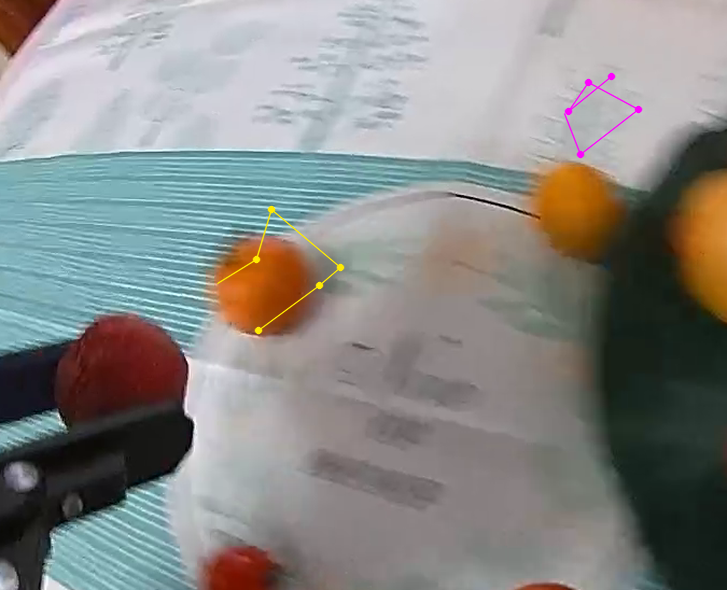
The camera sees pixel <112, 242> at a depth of 0.36 meters.
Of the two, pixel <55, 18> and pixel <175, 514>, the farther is pixel <55, 18>.
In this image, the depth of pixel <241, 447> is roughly 0.26 meters.
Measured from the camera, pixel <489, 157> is 0.28 meters away.
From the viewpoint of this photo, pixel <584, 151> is 0.26 meters away.
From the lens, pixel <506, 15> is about 0.32 meters away.
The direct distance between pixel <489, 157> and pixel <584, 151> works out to 0.04 meters.
